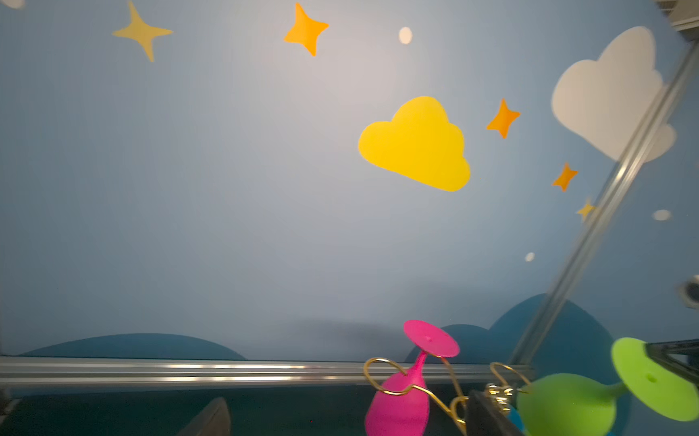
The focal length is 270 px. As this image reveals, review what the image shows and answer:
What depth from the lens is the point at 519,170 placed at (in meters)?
0.618

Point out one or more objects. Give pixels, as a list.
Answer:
- pink wine glass [400, 416]

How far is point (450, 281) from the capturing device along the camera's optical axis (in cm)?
65.2

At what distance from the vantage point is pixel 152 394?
0.446 meters

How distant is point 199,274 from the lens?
45.6 cm

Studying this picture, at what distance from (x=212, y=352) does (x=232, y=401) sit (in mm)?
95

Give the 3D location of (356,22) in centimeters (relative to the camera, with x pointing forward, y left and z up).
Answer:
(43.3, -0.9, 26.2)

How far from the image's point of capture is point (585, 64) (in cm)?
59.2

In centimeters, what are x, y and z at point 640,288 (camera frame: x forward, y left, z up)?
(64.5, -69.3, -15.8)

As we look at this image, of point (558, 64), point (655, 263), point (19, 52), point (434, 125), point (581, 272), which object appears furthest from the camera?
point (581, 272)

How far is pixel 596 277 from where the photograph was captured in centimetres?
72.4

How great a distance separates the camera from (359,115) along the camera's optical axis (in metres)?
0.470

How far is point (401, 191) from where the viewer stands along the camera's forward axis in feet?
1.760

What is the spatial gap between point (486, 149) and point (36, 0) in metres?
0.676

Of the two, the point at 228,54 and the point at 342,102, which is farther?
the point at 342,102

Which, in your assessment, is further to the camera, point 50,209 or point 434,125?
point 434,125

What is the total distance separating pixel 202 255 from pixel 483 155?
1.846ft

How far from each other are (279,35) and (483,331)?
2.632 feet
